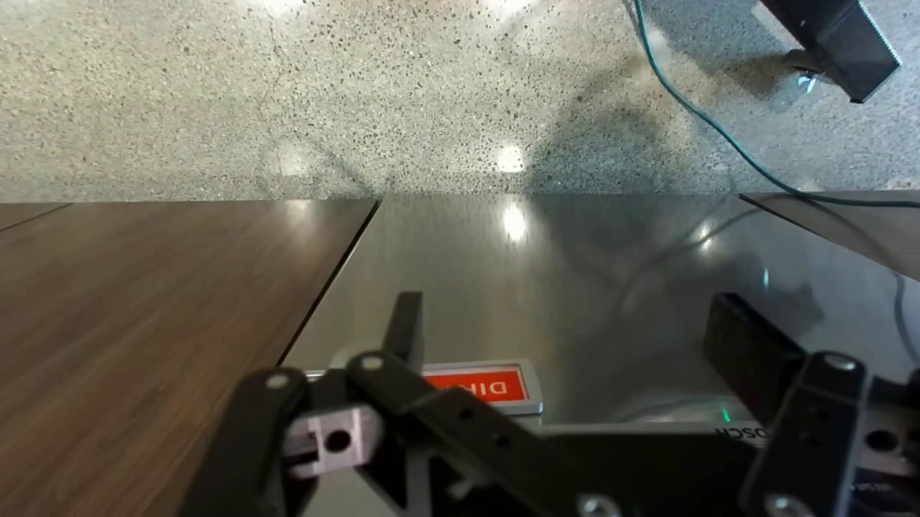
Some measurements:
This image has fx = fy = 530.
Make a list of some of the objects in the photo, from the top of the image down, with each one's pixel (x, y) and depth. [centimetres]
1. brown wooden cabinet: [890, 237], 66.8 cm
2. brown wooden cabinet: [126, 330], 45.9 cm

